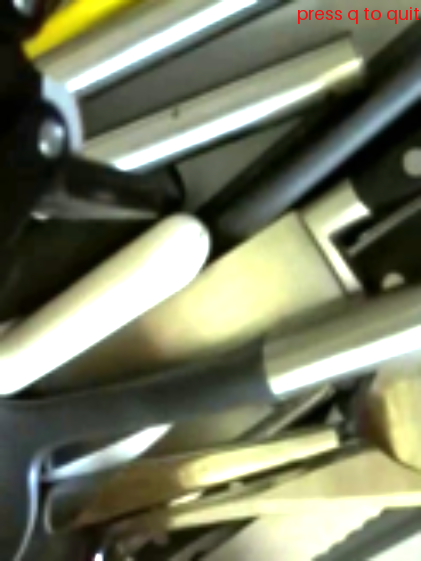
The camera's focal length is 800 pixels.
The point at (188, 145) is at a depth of 10 inches.
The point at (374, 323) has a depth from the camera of 8 inches.
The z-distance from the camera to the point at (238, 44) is 10 inches.
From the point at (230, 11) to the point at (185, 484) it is 6 inches.
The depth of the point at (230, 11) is 9 inches.
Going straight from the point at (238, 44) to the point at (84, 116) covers 2 inches.
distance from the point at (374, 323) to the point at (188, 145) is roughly 3 inches
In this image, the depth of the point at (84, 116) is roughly 10 inches.
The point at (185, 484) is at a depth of 11 inches.
